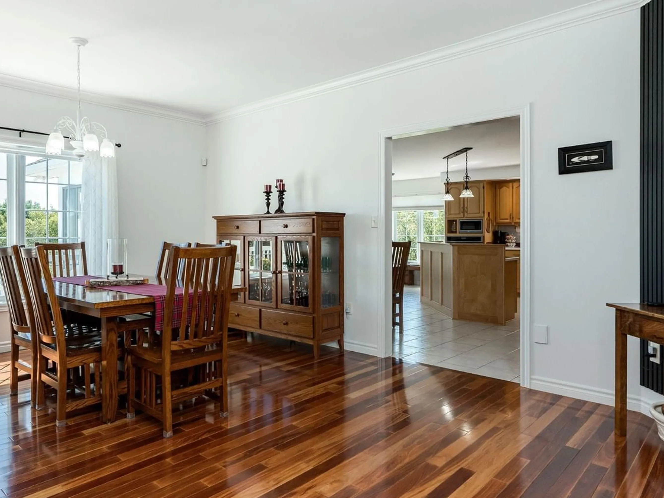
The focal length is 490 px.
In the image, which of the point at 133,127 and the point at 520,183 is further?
the point at 133,127

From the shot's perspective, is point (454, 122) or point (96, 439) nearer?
point (96, 439)

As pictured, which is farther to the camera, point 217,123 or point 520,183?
point 217,123

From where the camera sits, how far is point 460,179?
34.0ft

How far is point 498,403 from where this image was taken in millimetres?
3262

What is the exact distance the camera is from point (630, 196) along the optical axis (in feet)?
10.5

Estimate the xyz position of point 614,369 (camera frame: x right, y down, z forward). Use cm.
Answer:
(179, 77, 324)

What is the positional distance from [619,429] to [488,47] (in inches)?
107

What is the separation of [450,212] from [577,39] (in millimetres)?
6905

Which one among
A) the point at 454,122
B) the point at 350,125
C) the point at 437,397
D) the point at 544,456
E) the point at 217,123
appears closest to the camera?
the point at 544,456

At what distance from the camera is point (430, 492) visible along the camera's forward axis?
213 centimetres

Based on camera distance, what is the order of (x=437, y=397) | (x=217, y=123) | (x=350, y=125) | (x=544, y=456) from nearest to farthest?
(x=544, y=456), (x=437, y=397), (x=350, y=125), (x=217, y=123)

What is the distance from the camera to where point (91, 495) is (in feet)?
6.64

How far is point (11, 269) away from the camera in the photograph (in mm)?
2930

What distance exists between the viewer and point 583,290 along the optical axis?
133 inches

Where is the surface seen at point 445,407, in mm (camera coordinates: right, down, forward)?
(720, 1010, 3177)

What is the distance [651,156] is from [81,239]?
490 centimetres

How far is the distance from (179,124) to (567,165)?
4310 mm

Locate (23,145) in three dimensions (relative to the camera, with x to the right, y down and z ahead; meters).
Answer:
(-2.92, -0.98, 4.49)

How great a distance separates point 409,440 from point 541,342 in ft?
4.69

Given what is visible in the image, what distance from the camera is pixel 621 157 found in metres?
3.21

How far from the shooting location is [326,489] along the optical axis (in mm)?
2126

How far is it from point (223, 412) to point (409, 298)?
20.7ft
